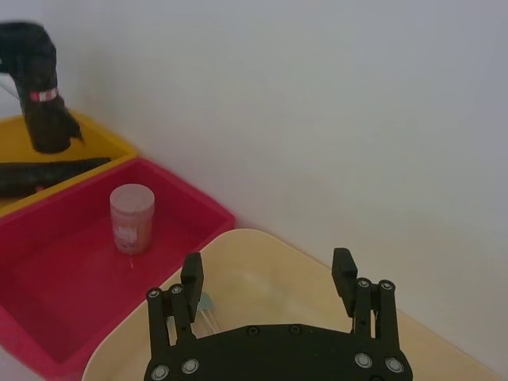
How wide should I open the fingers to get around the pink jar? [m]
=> 0.044 meters.
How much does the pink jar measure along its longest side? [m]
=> 0.089 meters.
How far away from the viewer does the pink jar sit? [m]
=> 0.360 meters.
